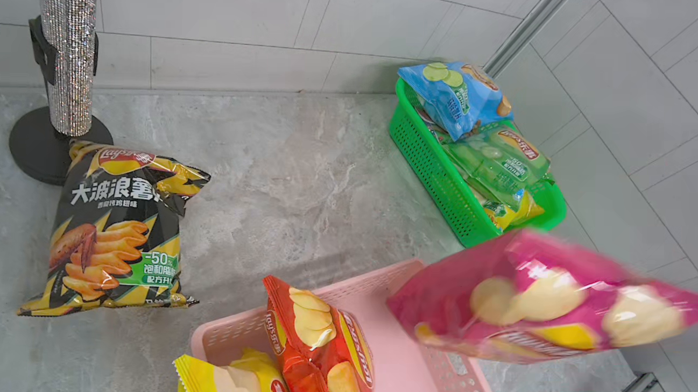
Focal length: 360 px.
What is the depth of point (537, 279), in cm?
29.7
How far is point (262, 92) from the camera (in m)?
0.663
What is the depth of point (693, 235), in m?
0.666
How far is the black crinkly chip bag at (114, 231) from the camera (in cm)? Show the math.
Real size ≈ 16.4 cm
Opposite edges: (107, 306), (124, 148)
Size in the image = √((124 − 107)² + (306 − 148)²) = 159 px
Distance from the camera = focal length × real size ÷ size in the image = 360 × 16.4 ÷ 159 = 37.1 cm
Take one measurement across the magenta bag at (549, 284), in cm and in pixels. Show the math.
Real size ≈ 11.8 cm
Opposite edges: (542, 234), (561, 357)
Size in the image = √((561 − 542)² + (357 − 234)²) = 124 px
